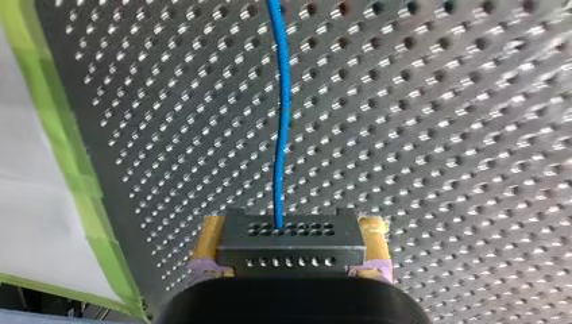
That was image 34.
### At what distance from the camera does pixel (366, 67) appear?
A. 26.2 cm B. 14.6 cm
A.

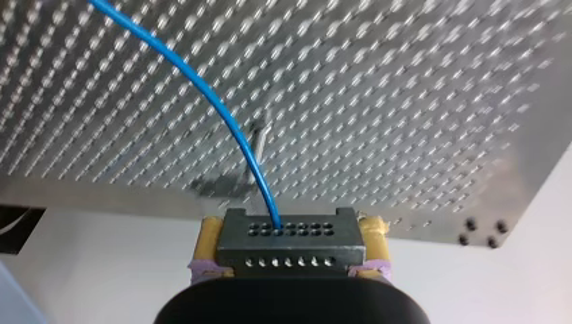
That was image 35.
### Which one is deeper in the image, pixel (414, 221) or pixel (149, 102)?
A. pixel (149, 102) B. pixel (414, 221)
B.

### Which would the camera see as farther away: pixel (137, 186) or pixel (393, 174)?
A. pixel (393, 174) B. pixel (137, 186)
B.

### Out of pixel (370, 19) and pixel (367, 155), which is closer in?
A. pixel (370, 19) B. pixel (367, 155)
A.

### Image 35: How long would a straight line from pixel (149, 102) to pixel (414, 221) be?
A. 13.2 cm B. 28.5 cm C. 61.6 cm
B.

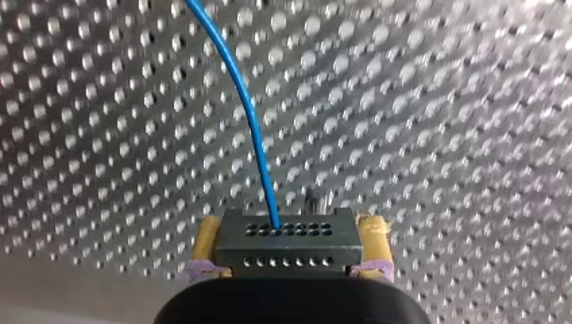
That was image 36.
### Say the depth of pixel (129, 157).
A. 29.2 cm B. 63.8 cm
A.

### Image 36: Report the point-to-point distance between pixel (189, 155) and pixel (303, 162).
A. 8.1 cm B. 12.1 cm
A.

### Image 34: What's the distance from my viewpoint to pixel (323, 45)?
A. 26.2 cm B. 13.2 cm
A.

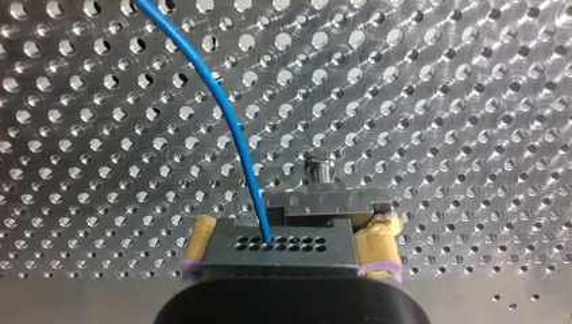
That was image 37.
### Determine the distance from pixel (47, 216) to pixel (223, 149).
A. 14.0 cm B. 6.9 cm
A.

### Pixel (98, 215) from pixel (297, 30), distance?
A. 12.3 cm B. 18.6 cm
B.

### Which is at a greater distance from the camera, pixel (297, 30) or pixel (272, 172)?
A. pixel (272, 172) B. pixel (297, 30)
A.

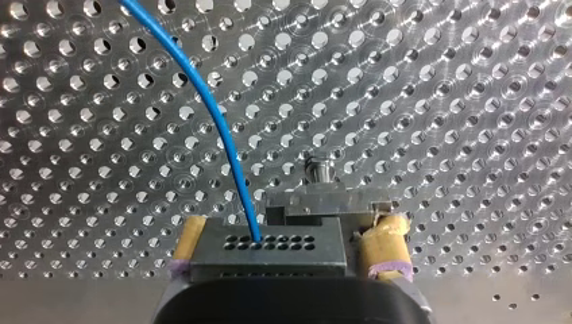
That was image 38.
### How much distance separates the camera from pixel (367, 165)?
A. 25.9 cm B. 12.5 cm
A.

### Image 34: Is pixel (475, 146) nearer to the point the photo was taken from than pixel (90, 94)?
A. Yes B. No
A.

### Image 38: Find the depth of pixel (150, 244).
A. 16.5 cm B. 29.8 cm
B.

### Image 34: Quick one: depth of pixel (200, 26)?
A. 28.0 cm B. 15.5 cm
A.

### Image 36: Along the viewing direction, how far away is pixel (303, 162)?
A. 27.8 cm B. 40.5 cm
A.

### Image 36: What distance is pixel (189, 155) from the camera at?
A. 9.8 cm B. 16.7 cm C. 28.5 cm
C.

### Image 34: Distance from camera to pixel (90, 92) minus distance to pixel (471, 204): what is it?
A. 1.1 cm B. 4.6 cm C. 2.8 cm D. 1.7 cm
B.

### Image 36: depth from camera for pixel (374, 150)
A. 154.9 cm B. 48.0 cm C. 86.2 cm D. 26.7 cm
D.

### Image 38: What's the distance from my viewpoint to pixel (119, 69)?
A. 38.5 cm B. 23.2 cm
B.

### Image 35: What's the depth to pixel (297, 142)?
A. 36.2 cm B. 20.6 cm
A.

